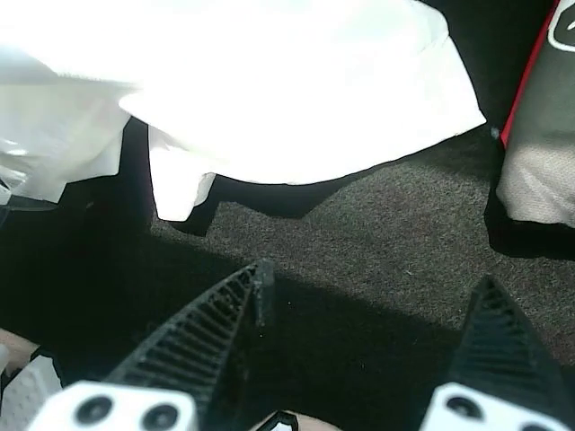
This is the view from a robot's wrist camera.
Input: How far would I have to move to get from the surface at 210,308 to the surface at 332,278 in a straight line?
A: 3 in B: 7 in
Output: B: 7 in
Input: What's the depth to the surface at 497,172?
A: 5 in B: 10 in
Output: B: 10 in
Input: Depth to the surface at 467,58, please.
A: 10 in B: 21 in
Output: A: 10 in
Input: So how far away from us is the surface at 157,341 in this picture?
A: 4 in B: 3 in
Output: A: 4 in
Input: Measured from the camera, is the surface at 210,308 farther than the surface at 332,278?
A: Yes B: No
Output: B: No
